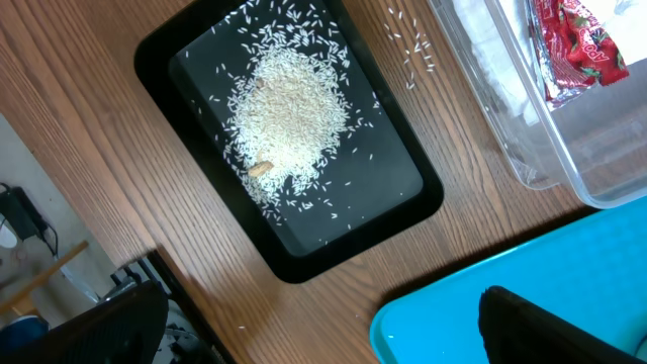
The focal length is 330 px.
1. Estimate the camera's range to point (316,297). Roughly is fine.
0.38m
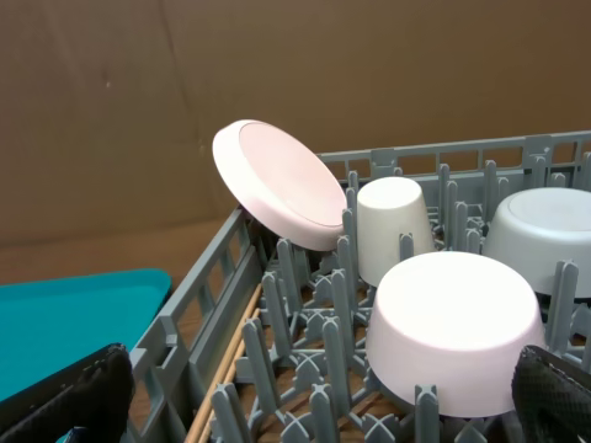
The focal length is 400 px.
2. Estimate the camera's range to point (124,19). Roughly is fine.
0.53m
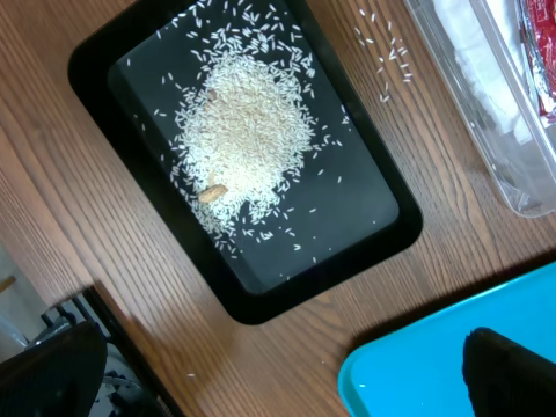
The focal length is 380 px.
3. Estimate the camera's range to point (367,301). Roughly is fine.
0.36m
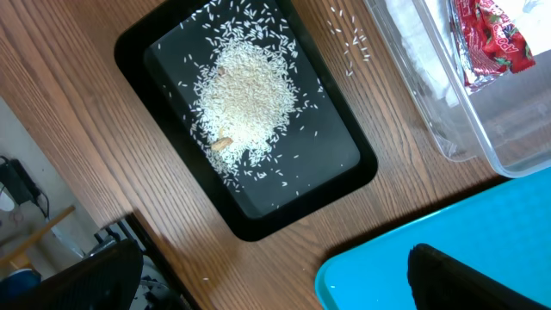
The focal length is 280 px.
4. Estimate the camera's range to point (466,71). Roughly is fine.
0.28m
